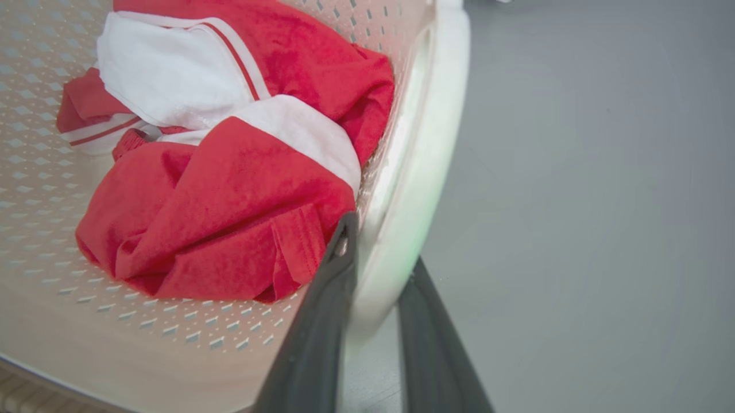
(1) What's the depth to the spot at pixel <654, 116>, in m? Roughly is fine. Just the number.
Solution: 0.38
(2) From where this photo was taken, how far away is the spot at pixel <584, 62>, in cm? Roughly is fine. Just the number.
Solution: 40
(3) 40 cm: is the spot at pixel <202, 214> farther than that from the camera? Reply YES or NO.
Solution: NO
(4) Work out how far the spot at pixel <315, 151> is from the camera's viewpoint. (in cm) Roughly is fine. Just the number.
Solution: 20
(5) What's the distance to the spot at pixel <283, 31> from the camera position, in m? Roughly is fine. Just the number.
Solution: 0.22
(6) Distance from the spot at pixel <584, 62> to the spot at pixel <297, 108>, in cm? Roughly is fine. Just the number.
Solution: 43
